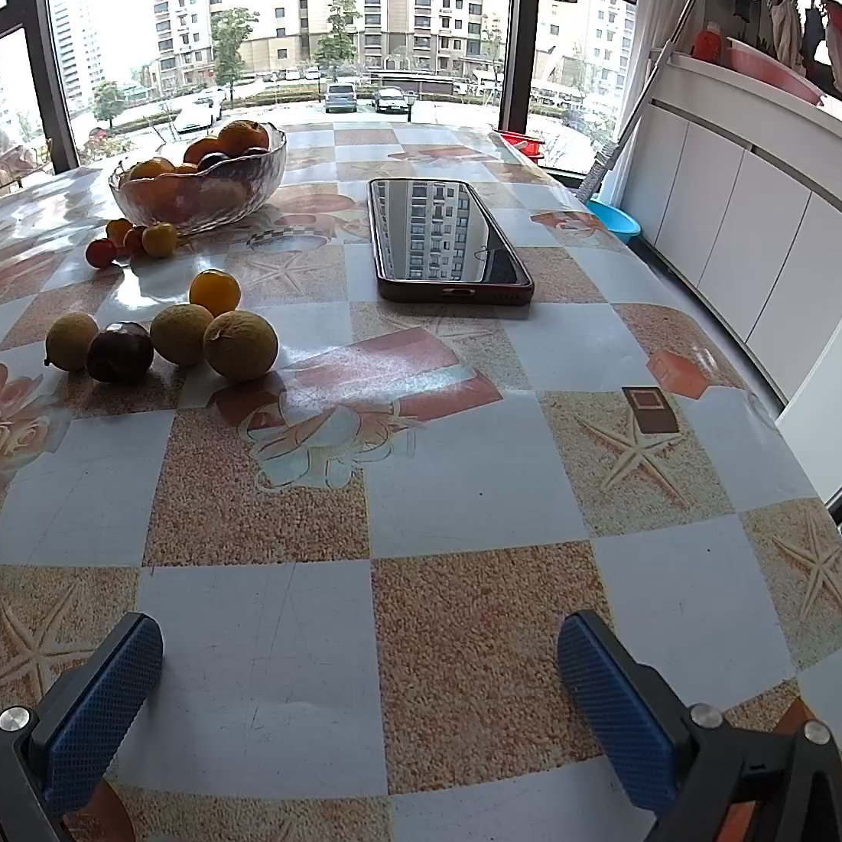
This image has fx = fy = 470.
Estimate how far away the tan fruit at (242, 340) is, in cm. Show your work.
Real size ≈ 2.5 cm
Endpoints: (227, 378), (253, 313)
Size in pixels = √((253 - 227)² + (378 - 313)²) = 70 px
Distance from the camera = focal length × real size / size in pixels = 470 × 2.5 / 70 = 16.8 cm
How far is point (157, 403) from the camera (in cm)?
16.4
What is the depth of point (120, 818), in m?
0.082
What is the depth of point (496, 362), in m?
0.175
